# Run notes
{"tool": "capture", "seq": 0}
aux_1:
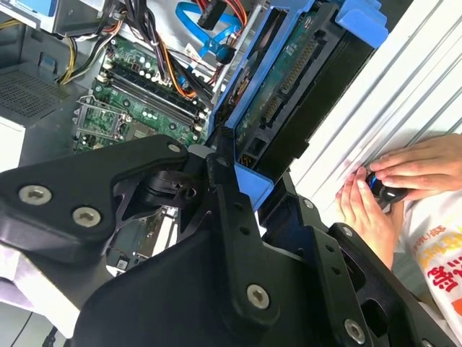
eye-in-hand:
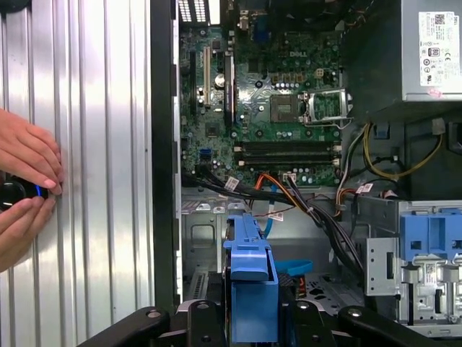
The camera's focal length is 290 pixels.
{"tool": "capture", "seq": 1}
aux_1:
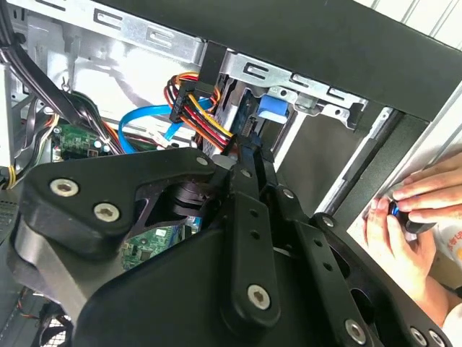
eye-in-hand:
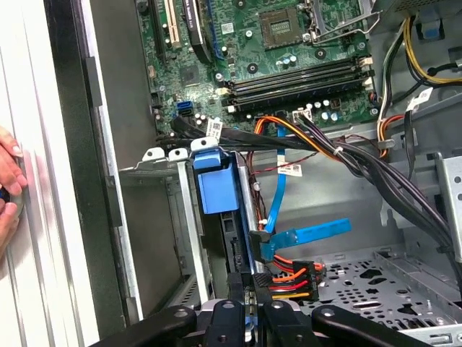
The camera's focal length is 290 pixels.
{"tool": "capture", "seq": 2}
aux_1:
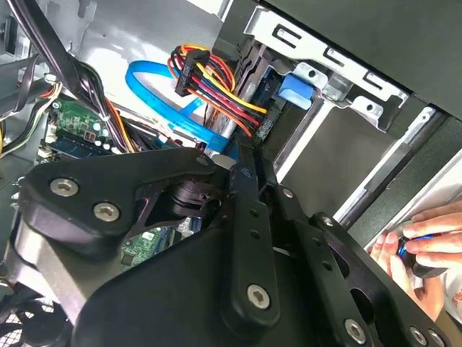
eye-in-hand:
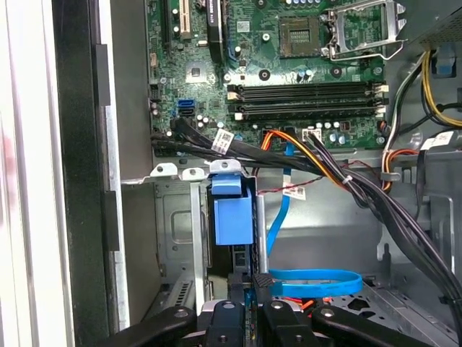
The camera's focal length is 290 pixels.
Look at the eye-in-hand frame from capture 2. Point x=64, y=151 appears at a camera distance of 0.142 m.
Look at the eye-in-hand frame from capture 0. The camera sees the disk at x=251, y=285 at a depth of 0.129 m.
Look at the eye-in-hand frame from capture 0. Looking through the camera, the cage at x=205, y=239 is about 0.450 m away.
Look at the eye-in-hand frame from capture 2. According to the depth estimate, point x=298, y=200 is 0.318 m from the camera.
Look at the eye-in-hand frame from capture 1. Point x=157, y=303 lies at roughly 0.230 m from the camera.
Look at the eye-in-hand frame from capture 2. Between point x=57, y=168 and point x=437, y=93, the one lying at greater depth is point x=437, y=93.
